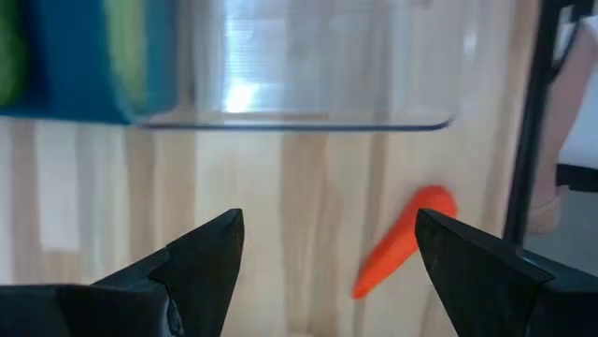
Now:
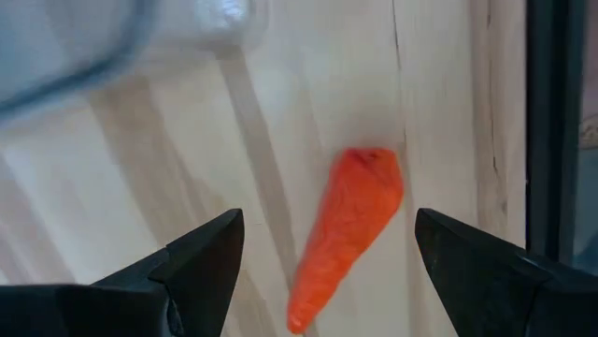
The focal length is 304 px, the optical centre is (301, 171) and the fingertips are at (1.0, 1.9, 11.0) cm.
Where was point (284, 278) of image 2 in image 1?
[358, 261]
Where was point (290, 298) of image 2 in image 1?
[357, 275]
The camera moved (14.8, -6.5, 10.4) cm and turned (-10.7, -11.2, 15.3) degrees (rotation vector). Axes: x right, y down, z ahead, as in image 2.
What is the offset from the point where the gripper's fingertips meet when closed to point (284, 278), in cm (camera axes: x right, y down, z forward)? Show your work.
Same point in image 1: (358, 261)
Lens distortion: small
With the camera's turn undone = (358, 261) rotated by (10.7, 11.2, -15.3) degrees = (435, 179)
Parallax in x = 435 − 284 = 151 px
Pixels from centre = 435 − 301 = 134 px
Depth = (focal length × move right − pixels from centre × move ahead) ÷ parallax = (304 × 14.8 − 134 × 10.4) ÷ 151 = (4499.2 − 1393.6) ÷ 151 = 3105.6 ÷ 151 = 20.6 cm
Right of the camera = (x − centre x) × depth ÷ focal length = (284 − 301) × 20.6 ÷ 304 = -1.2 cm
Down from the camera = (y − centre y) × depth ÷ focal length = (278 − 171) × 20.6 ÷ 304 = 7.3 cm
Offset = (right, down, depth) − fingertips = (-1.2, 7.3, 20.6) − (1.0, 1.9, 11.0) = (-2.2, 5.4, 9.6) cm
Is that point where the fingertips would close? no
